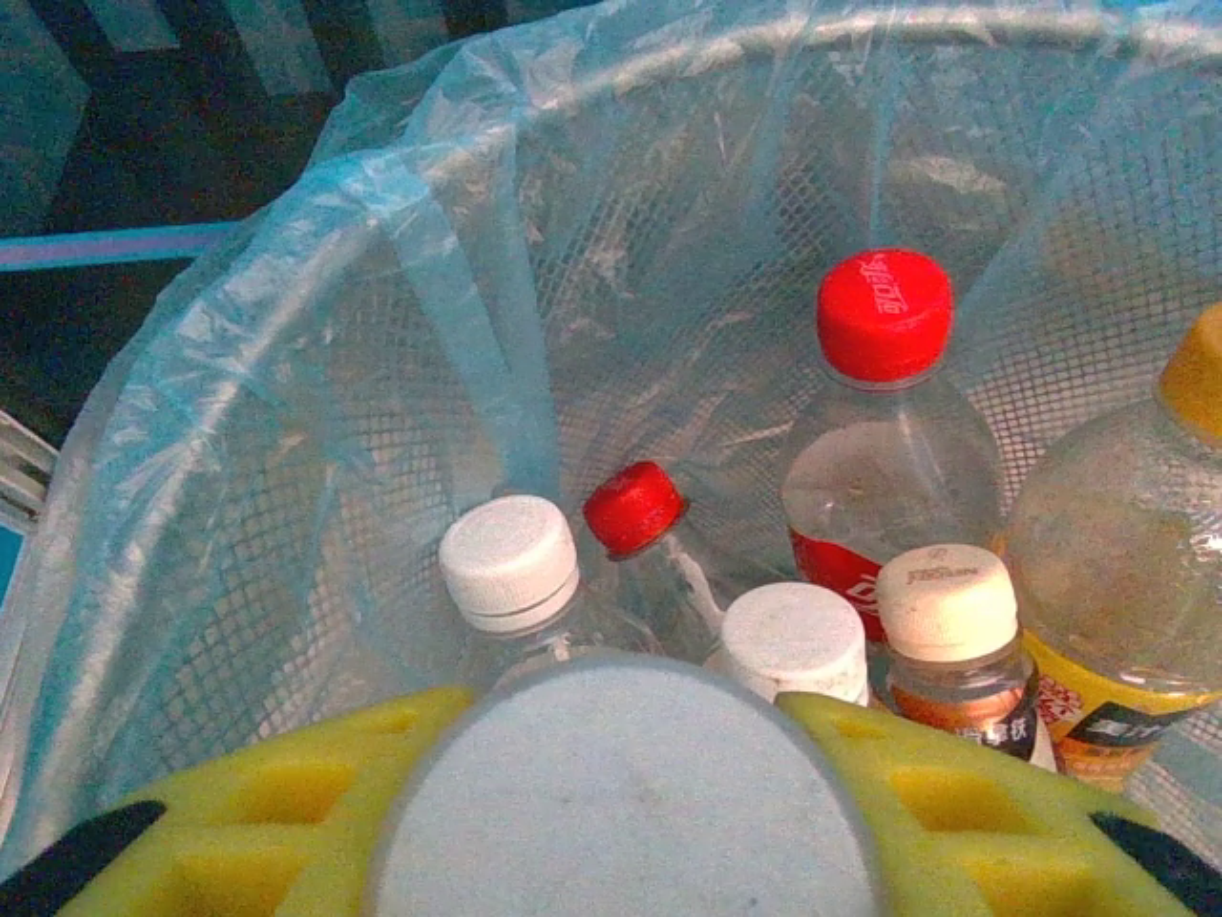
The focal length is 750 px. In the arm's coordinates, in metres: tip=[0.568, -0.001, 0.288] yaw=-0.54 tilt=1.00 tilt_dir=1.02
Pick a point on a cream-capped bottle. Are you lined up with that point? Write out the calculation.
Cream-capped bottle: pixel (946, 602)
Spot straight below the gripper: (621, 730)
Error right in the image ≈ 0.077 m
Error up in the image ≈ 0.041 m
Image right, in the arm's axes = (cos(yaw), sin(yaw)) = (cos(-0.54), sin(-0.54)) = (0.858, -0.514)
Image up, in the arm's axes = (-sin(yaw), cos(yaw)) = (0.514, 0.858)
Move = error right · image right + error up · image up = 0.077 · (0.858, -0.514) + 0.041 · (0.514, 0.858) = (0.087, -0.004) m
Target = tip + move = (0.568, -0.001) + (0.087, -0.004) = (0.655, -0.005) m
Distance to move = √(0.087² + (-0.004)²) = 0.087 m
Lined up (within 0.02 m)? 0.087 ≥ 0.02, so no
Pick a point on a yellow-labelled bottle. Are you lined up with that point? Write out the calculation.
Yellow-labelled bottle: pixel (1127, 574)
Spot straight below the gripper: (621, 730)
Error right in the image ≈ 0.117 m
Error up in the image ≈ 0.046 m
Image right, in the arm's axes = (cos(yaw), sin(yaw)) = (cos(-0.54), sin(-0.54)) = (0.858, -0.514)
Image up, in the arm's axes = (-sin(yaw), cos(yaw)) = (0.514, 0.858)
Move = error right · image right + error up · image up = 0.117 · (0.858, -0.514) + 0.046 · (0.514, 0.858) = (0.124, -0.021) m
Target = tip + move = (0.568, -0.001) + (0.124, -0.021) = (0.692, -0.022) m
Distance to move = √(0.124² + (-0.021)²) = 0.126 m
Lined up (within 0.02 m)? 0.126 ≥ 0.02, so no
